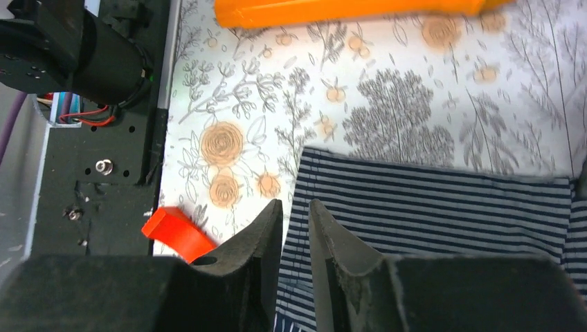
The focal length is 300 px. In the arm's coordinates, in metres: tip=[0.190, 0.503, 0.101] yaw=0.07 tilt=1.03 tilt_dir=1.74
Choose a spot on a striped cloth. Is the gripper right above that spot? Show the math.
Striped cloth: at (421, 210)
Going straight down, the gripper lands at: (315, 208)
Error right in the picture ≈ 0.080 m
Error up in the picture ≈ -0.003 m
Picture right, in the arm's axes = (cos(yaw), sin(yaw)) = (cos(0.07), sin(0.07)) = (0.998, 0.070)
Picture up, in the arm's axes = (-sin(yaw), cos(yaw)) = (-0.070, 0.998)
Move = error right × picture right + error up × picture up = 0.080 × (0.998, 0.070) + (-0.003) × (-0.070, 0.998) = (0.080, 0.003) m
New position = tip + move = (0.190, 0.503) + (0.080, 0.003) = (0.270, 0.506) m
Distance to move = √(0.080² + 0.003²) = 0.080 m
Lined up (within 0.02 m)? 0.080 ≥ 0.02, so no
